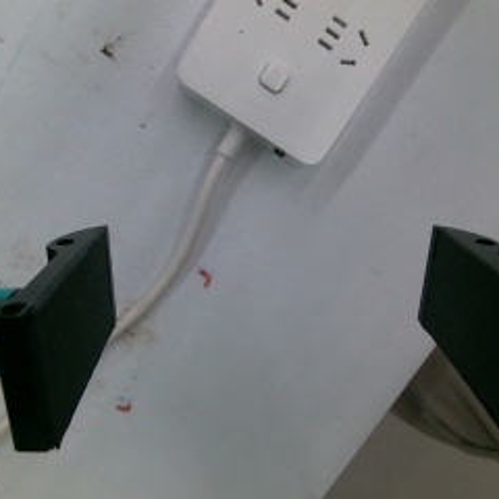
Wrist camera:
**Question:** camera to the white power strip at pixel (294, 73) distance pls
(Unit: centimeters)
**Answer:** 22.1

